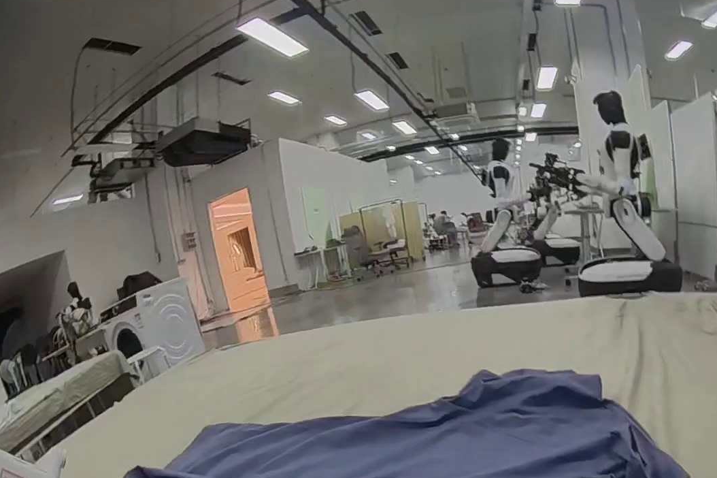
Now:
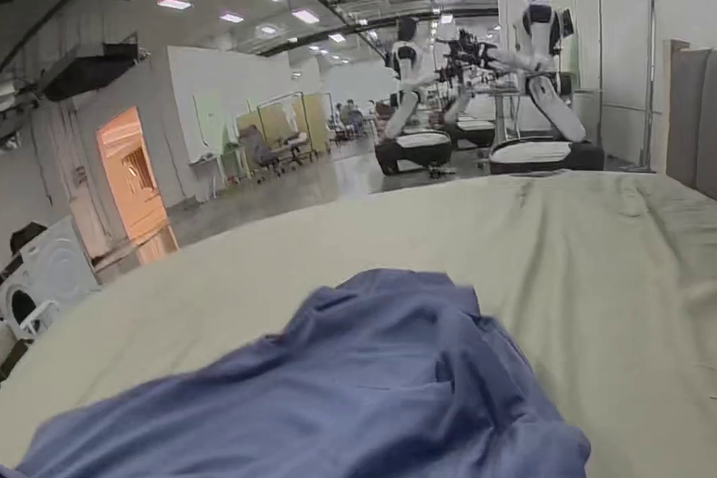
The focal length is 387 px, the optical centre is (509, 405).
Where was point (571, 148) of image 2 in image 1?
[652, 267]
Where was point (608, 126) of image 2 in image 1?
[684, 243]
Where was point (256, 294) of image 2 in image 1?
[407, 377]
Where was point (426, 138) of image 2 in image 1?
[519, 254]
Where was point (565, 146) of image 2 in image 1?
[647, 265]
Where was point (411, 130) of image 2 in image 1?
[504, 245]
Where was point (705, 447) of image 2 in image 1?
out of view
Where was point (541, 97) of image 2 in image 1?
[624, 218]
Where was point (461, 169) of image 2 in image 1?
[550, 285]
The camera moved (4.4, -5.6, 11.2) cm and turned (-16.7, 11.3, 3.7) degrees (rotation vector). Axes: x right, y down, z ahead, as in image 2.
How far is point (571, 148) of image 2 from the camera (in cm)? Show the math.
In image 1: (652, 267)
Lens distortion: too large to triangulate
Depth ≈ 201.0 cm
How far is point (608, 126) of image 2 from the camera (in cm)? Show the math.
In image 1: (684, 243)
Lens distortion: too large to triangulate
Depth ≈ 311.9 cm
